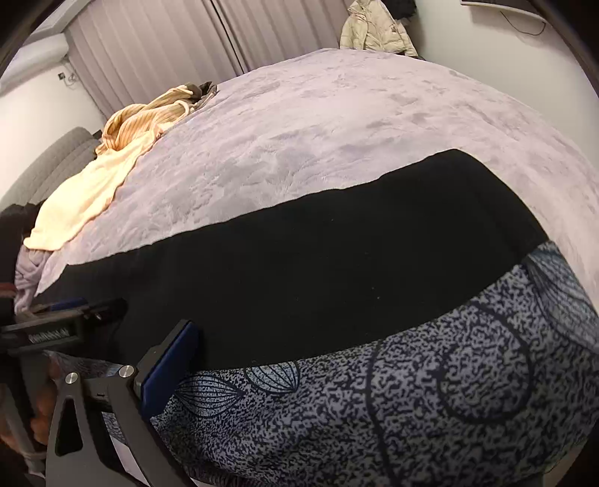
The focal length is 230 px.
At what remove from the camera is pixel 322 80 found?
0.372 meters

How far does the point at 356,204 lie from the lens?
0.116 m

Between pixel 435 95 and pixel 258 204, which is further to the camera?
pixel 435 95

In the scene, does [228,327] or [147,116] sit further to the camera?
[147,116]

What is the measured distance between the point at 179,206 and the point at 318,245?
16.4cm

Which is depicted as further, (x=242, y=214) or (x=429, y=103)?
(x=429, y=103)

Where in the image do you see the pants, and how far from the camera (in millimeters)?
[318,262], 104 millimeters

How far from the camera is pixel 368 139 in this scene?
0.530 feet

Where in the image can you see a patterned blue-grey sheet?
[411, 393]

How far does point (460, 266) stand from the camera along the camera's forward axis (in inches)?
3.08

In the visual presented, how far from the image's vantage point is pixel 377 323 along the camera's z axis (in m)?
0.080

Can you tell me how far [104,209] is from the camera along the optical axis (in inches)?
15.23

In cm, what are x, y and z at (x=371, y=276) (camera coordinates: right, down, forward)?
(3.2, 0.8, 9.1)

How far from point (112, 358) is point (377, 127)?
0.280 meters

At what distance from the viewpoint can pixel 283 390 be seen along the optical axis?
77 mm

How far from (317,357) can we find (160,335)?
0.301 feet

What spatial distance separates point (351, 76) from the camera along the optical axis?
1.080 ft

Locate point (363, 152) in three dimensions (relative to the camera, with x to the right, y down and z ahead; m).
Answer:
(0.052, -0.077, 0.153)

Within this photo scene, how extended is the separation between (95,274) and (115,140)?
37.59 inches
